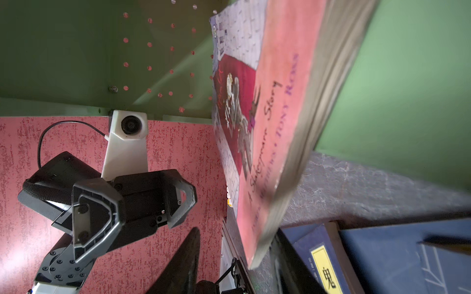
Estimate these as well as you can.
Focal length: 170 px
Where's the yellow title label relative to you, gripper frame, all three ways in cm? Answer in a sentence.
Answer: Relative to the jaws and in their own frame, the yellow title label is 9 cm to the right, 9 cm down and 5 cm forward.
